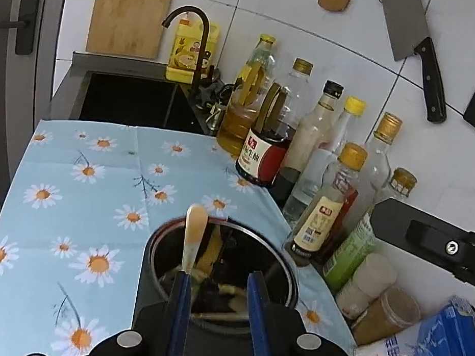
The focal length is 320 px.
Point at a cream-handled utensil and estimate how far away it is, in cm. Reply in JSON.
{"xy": [195, 218], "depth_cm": 22.9}
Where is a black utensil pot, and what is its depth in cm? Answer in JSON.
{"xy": [218, 349], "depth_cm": 17.3}
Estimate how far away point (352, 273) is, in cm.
41.9
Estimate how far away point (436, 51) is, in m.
0.33
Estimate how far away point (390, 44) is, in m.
0.41
